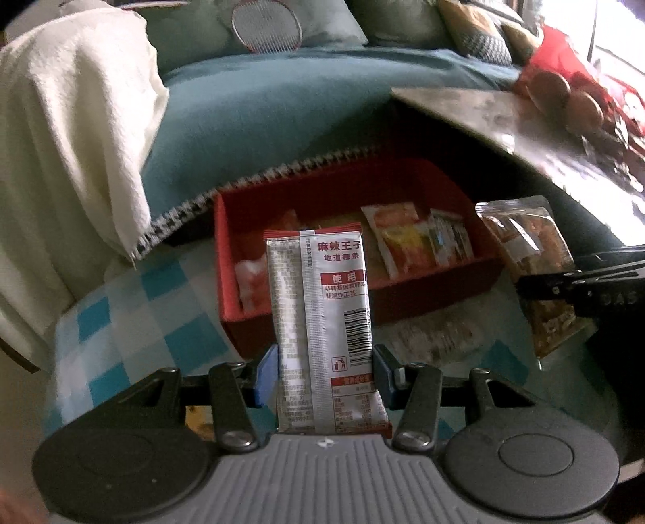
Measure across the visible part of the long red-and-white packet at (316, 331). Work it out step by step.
Real size ≈ 4.8 cm
Endpoints: (276, 335), (370, 326)
Size in the image = √((370 - 276)² + (335 - 326)²) = 94 px
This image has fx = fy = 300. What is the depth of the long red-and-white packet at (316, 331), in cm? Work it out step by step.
Depth = focal length × real size / size in the image = 300 × 4.8 / 94 = 15.3 cm
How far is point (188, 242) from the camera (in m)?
0.370
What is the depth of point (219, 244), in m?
0.266
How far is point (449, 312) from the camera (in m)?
0.292
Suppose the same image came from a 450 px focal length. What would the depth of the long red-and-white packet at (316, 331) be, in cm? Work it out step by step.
Depth = focal length × real size / size in the image = 450 × 4.8 / 94 = 23.0 cm
